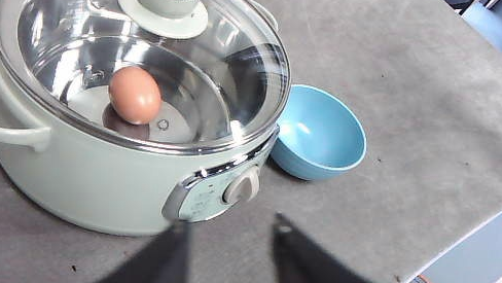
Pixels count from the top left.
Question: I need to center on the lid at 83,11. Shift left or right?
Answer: left

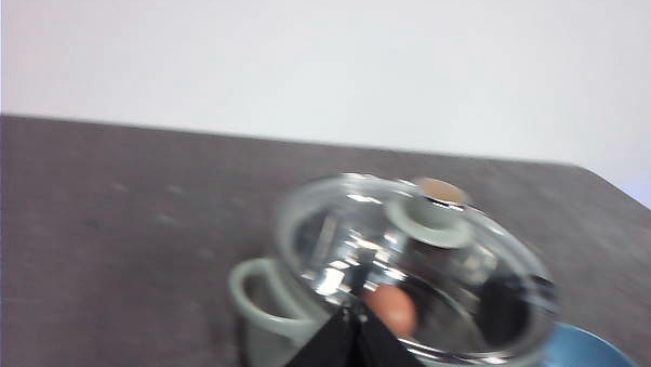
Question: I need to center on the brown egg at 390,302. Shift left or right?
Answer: right

